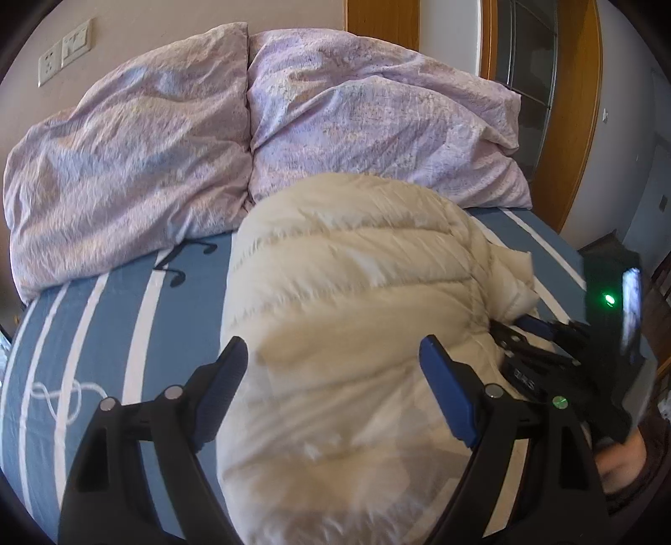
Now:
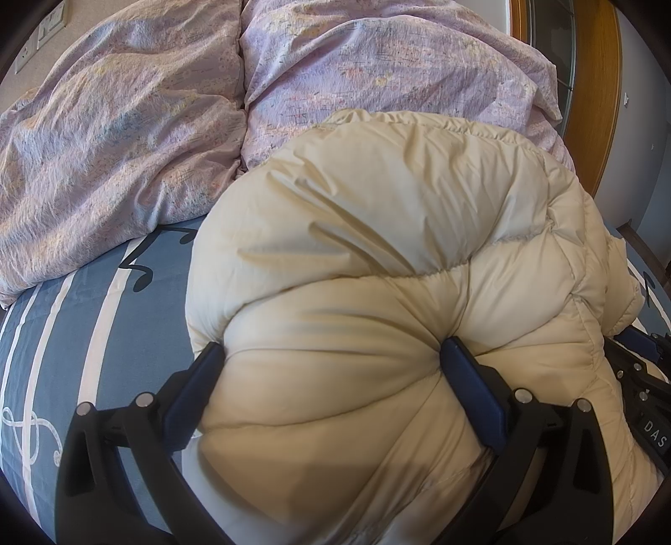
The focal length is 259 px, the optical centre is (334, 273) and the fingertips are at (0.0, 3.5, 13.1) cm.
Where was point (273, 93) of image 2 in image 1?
[273, 143]
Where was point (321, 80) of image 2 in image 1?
[308, 136]
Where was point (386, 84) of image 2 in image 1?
[355, 139]
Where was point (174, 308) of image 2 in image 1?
[206, 302]
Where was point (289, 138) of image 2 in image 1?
[284, 180]
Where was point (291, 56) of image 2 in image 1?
[287, 117]
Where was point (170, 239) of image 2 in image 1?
[195, 250]
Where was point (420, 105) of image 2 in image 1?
[380, 154]
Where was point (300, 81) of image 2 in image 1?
[293, 135]
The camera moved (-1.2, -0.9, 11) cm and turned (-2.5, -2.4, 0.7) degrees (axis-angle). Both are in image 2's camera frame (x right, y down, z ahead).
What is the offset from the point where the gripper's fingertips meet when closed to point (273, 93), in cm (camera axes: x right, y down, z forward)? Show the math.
Same point in image 1: (273, 143)
Lens distortion: too large to triangulate
Depth ≈ 23.5 cm
Right of the camera ≈ -6.9 cm
Down from the camera ≈ -20.4 cm
From the fingertips = (right, down, depth) - fingertips = (-6.9, -20.4, 23.5) - (0.0, 3.5, 13.1) = (-6.9, -23.9, 10.4) cm
Between the fingers? no
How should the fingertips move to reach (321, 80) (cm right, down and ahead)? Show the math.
Same point in image 1: (308, 136)
Lens distortion: too large to triangulate
Depth ≈ 21.6 cm
Right of the camera ≈ -1.4 cm
Down from the camera ≈ -20.3 cm
From the fingertips = (right, down, depth) - fingertips = (-1.4, -20.3, 21.6) - (0.0, 3.5, 13.1) = (-1.4, -23.8, 8.5) cm
Between the fingers? no
